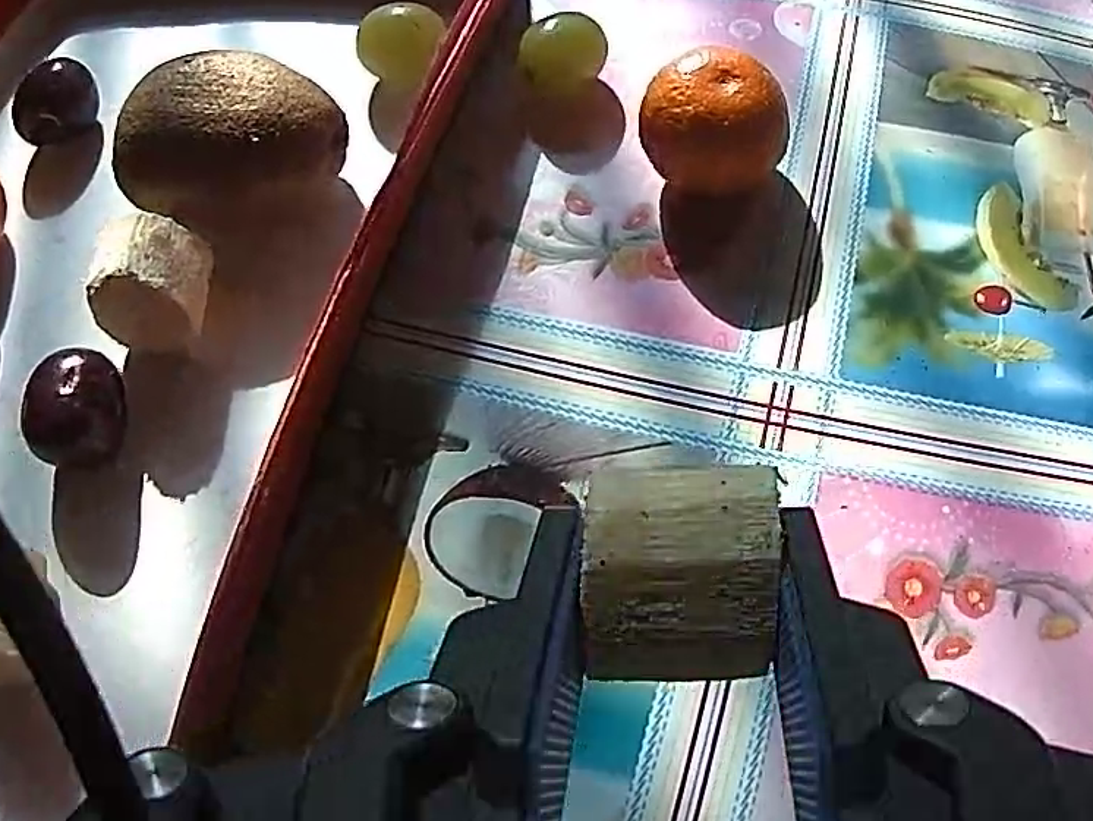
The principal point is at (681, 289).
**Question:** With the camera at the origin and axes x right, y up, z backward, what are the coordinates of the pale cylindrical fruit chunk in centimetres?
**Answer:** (0.1, -3.2, -10.5)

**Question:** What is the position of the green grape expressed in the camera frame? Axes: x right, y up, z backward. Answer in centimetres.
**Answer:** (-3.1, 6.7, -23.4)

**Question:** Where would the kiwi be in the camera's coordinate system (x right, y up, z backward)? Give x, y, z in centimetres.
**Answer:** (-10.5, 3.6, -19.2)

